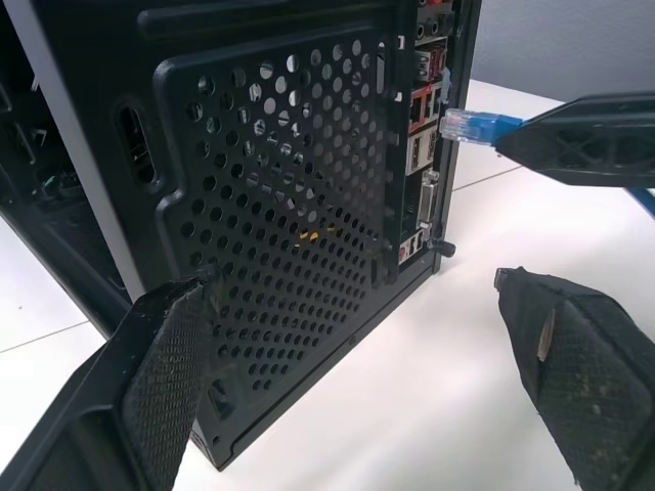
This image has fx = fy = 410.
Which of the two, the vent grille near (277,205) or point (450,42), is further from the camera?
Point (450,42)
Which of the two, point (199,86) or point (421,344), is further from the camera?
Point (421,344)
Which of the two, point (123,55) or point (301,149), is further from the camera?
Point (301,149)
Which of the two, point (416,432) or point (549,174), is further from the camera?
Point (416,432)
